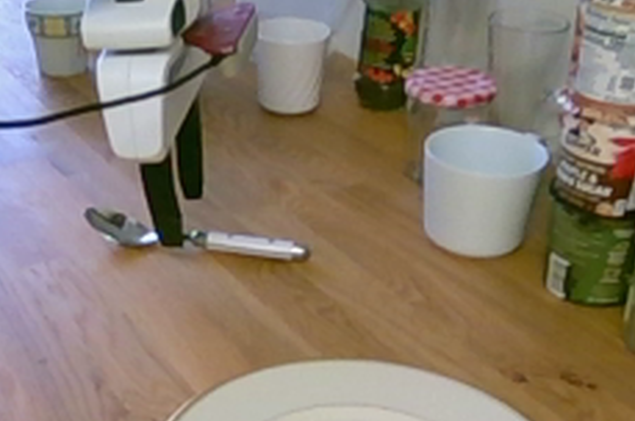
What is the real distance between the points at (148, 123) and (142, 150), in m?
0.021
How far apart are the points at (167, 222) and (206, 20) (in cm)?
17.8
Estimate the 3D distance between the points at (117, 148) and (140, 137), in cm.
1.9
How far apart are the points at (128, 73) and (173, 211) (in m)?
0.133
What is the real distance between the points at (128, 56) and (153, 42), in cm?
2.2
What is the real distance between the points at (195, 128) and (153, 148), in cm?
14.7
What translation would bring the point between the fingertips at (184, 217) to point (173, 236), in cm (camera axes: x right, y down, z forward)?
-0.9, 1.9, -4.5
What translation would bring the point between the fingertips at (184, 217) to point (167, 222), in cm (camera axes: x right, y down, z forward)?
-1.3, 0.9, -5.3
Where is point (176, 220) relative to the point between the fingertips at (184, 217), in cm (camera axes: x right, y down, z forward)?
-0.6, 0.7, -5.7
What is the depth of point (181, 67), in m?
0.812
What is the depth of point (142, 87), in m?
0.735
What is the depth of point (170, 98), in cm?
78.3
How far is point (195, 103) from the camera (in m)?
0.881
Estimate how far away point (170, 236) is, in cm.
85.1
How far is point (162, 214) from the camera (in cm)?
83.7
